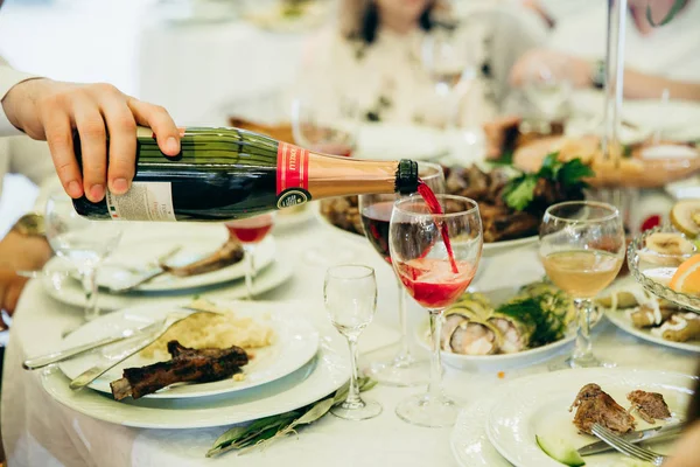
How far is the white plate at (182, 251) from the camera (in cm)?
152.9
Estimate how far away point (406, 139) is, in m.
2.203
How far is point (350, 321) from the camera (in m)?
0.997
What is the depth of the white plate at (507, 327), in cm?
108.8
